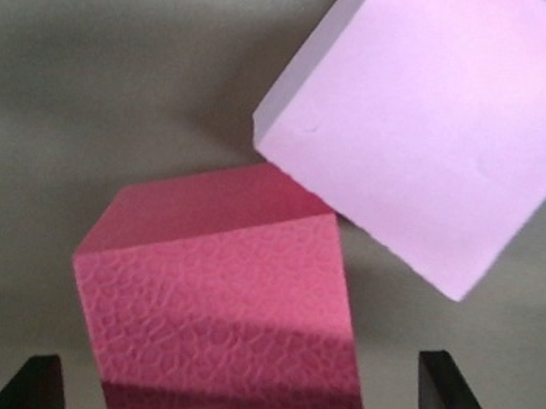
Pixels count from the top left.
Question: In image terms, is the pink block seen at <443, 96> left of the end effector? Format: JSON
Answer: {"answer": false}

